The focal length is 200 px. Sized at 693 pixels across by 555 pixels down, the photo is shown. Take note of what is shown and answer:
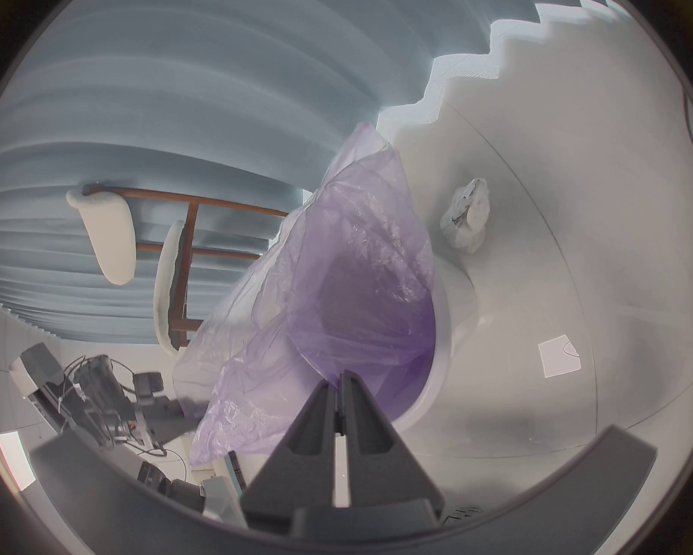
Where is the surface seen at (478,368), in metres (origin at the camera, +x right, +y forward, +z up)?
(0.219, 0.266, -0.149)

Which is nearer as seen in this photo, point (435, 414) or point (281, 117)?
point (435, 414)

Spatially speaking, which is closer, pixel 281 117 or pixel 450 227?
pixel 450 227

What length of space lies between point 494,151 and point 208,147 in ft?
1.933

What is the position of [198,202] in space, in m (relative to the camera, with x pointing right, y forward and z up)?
(-0.426, 0.457, 0.219)

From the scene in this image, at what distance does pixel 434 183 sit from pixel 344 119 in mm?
240

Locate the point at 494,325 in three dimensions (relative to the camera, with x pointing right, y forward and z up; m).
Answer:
(0.236, 0.260, -0.076)

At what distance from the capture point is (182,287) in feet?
1.374

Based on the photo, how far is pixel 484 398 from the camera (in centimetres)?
24.4

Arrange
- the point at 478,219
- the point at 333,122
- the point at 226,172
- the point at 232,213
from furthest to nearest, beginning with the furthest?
1. the point at 232,213
2. the point at 226,172
3. the point at 333,122
4. the point at 478,219

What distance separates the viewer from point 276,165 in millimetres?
462

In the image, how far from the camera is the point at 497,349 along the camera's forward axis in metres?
0.251

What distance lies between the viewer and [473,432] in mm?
242

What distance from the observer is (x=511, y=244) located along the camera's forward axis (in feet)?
0.813

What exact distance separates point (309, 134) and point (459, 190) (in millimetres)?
415

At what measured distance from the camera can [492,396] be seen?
9.29 inches

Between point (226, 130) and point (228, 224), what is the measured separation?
391 mm

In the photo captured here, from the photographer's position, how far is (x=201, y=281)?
85.1 cm

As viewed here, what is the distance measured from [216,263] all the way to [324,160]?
66.2 centimetres

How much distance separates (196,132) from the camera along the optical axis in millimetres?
302

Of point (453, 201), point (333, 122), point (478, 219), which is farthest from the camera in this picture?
point (333, 122)

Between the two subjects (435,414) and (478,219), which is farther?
(435,414)

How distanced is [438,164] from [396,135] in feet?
0.500
